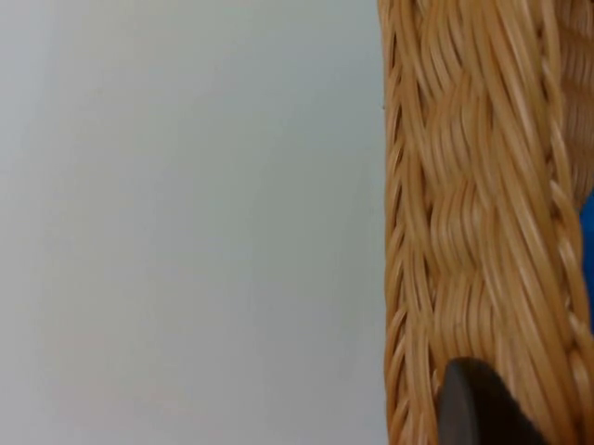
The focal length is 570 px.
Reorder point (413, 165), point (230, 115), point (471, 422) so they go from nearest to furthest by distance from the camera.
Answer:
point (471, 422)
point (413, 165)
point (230, 115)

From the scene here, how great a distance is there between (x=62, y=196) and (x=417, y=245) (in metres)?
0.164

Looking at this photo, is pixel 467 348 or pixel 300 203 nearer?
pixel 467 348

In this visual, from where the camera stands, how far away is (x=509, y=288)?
10.3cm

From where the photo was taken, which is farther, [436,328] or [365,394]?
[365,394]

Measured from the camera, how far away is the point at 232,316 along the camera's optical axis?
0.260 meters

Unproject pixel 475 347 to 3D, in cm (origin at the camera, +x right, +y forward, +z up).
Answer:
(3.3, 10.9, -2.2)

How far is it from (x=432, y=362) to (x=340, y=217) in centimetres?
17.3

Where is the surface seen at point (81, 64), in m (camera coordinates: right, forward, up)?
(-0.093, 0.245, 0.072)

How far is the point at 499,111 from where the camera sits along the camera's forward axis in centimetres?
10.9

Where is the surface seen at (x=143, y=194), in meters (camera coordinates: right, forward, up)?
(-0.068, 0.249, 0.017)

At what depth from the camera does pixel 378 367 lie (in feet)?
0.958

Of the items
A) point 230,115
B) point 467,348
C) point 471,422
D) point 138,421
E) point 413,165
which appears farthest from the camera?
point 230,115

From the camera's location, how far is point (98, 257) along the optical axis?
9.36 inches

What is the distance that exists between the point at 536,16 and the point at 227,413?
0.669 ft

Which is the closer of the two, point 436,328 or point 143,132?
point 436,328

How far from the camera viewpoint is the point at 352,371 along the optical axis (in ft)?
0.933

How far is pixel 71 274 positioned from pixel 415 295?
0.521 ft

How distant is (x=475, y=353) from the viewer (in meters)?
0.109

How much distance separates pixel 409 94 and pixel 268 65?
16.5 cm

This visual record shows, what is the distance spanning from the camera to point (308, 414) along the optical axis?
0.271 m

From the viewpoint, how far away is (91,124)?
243mm
